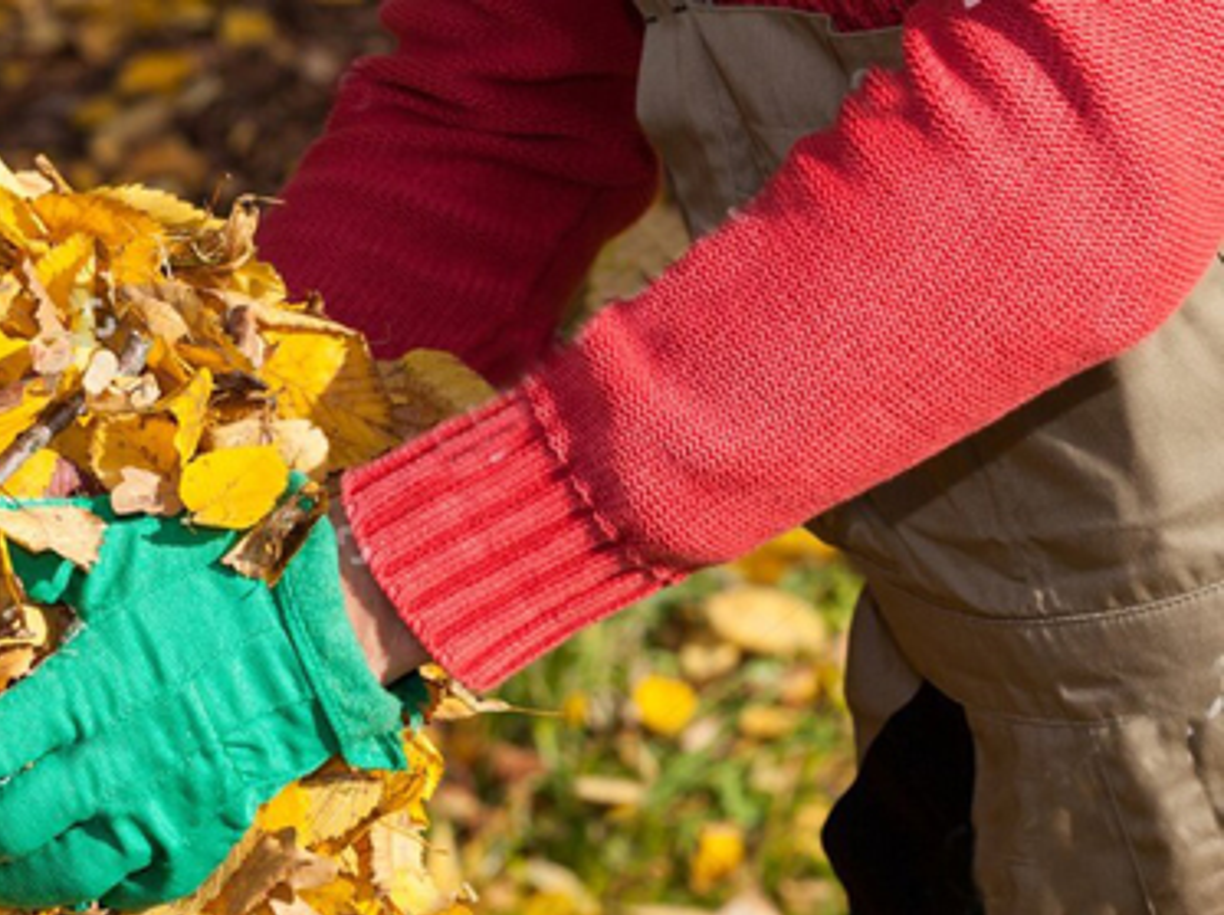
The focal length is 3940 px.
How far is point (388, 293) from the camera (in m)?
1.810
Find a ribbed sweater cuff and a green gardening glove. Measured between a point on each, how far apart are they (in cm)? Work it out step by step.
Ribbed sweater cuff: at (490, 542), depth ≈ 149.6 cm
Green gardening glove: at (152, 726), depth ≈ 149.0 cm
Difference in the image plane ≈ 14.6 cm
Depth difference = 149.6 - 149.0 = 0.6 cm
Distance = √(difference in the image plane² + depth difference²) = √(14.6² + 0.6²) = 14.6 cm
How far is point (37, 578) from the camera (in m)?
1.506
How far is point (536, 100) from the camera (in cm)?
179.5
